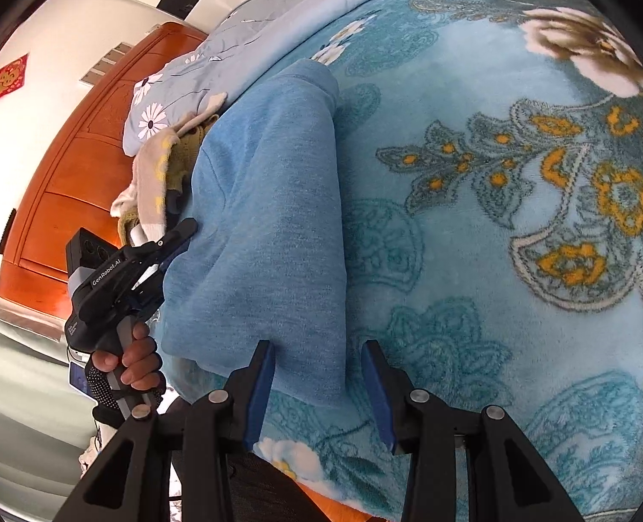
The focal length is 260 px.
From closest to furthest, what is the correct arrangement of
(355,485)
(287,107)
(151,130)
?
(355,485) < (287,107) < (151,130)

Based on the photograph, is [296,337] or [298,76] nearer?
[296,337]

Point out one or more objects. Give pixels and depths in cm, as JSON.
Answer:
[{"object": "blue garment", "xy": [270, 226], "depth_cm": 13.2}, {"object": "bed", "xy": [510, 285], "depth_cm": 8.7}]

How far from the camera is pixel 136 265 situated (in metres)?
0.182

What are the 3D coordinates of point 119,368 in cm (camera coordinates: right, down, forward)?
(-19.5, 10.0, 18.0)

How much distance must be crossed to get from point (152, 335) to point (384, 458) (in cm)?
45.6

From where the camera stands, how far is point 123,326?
193mm

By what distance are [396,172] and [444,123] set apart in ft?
0.152

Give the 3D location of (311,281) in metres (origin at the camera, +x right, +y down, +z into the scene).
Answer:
(-0.005, 0.010, 0.125)

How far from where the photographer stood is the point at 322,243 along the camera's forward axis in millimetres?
131

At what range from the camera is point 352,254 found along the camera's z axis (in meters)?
0.150

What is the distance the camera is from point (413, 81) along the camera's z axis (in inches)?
6.44

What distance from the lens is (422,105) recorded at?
0.488 feet

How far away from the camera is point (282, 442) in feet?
0.461

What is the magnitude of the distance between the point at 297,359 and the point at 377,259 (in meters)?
0.066

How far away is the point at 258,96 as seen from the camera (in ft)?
0.580

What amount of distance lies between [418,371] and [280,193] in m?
0.113
